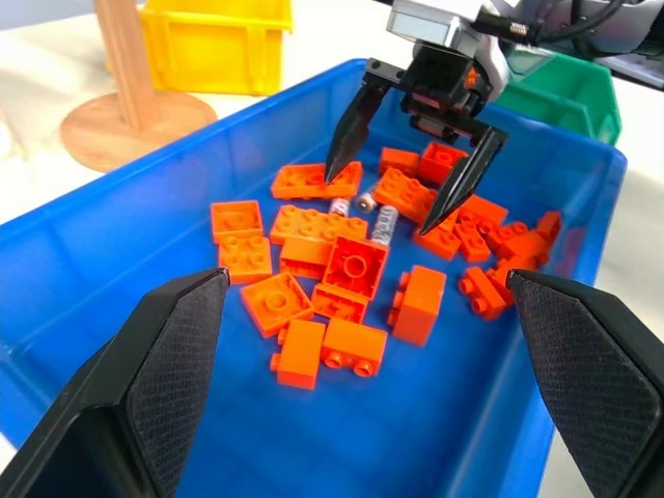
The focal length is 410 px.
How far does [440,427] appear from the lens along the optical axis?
19.2 centimetres

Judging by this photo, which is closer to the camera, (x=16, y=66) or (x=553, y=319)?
(x=553, y=319)

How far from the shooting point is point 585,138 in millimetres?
300

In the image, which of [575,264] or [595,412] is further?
[575,264]

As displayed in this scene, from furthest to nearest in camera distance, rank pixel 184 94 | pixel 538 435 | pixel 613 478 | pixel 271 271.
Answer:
pixel 184 94
pixel 271 271
pixel 538 435
pixel 613 478

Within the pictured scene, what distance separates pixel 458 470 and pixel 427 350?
0.202 feet

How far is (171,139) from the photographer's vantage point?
1.101 feet

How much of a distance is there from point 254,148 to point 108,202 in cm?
10.9

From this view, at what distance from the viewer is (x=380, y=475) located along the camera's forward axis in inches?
6.89

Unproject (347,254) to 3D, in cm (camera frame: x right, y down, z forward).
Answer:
(0.9, 0.2, 23.3)

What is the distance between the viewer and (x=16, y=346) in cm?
19.8

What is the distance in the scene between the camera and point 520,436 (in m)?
0.137

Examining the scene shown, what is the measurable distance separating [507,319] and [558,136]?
0.522ft

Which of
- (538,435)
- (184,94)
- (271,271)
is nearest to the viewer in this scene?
(538,435)

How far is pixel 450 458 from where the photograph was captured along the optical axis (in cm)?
18.2

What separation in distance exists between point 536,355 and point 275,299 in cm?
15.5

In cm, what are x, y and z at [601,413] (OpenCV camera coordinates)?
(4.5, 2.7, 6.7)

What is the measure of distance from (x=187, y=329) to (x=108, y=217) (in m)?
0.168

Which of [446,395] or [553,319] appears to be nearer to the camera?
[553,319]

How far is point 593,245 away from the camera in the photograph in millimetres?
216

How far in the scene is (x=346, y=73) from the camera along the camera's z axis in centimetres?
34.9

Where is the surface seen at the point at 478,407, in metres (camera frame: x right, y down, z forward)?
(0.073, 0.077, 0.201)

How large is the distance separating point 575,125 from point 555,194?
5.5cm
